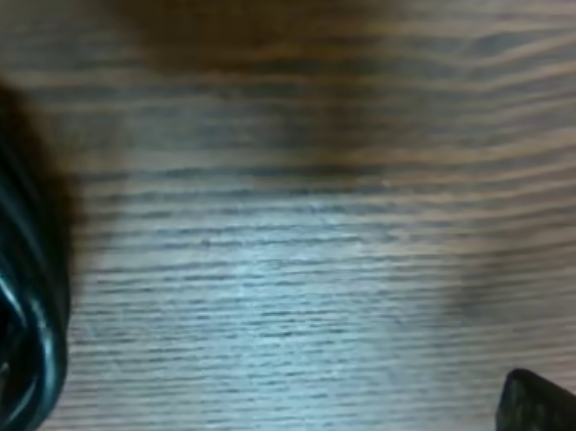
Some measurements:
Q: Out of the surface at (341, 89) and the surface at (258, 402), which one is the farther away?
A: The surface at (258, 402)
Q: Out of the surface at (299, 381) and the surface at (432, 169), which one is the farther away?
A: The surface at (299, 381)
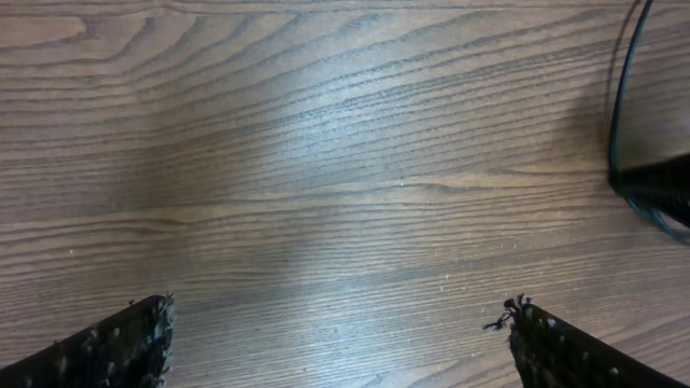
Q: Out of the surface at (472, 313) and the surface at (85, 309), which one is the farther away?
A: The surface at (472, 313)
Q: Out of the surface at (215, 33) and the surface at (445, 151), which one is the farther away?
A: The surface at (445, 151)
